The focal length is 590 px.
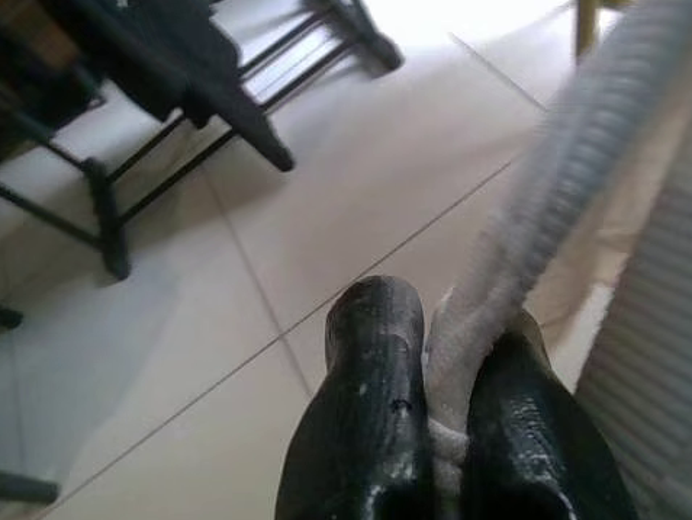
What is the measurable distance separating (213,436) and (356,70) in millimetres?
672

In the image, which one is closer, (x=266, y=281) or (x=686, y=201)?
(x=686, y=201)

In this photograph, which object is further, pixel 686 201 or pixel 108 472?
pixel 108 472

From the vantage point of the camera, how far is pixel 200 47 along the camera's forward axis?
2.836ft

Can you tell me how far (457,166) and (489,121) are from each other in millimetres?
89

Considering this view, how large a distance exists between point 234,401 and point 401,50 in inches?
26.05

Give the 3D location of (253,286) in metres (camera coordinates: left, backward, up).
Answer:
(0.150, -0.947, -0.043)

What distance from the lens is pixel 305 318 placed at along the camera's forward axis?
2.905 feet

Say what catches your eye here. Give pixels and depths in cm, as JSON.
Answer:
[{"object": "white fabric", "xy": [480, 326], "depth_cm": 6.7}]

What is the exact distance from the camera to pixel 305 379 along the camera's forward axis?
846 mm

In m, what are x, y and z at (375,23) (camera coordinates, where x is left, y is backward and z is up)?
(-0.050, -1.009, 0.414)

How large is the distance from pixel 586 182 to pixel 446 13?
106.2 cm

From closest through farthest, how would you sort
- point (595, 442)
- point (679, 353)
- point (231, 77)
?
point (595, 442), point (679, 353), point (231, 77)

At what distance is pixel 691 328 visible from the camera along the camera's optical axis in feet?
0.27

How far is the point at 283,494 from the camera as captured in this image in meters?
0.06

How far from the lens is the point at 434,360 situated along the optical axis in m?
0.07

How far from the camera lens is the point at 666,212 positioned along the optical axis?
3.52 inches

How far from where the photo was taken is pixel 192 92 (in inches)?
33.34
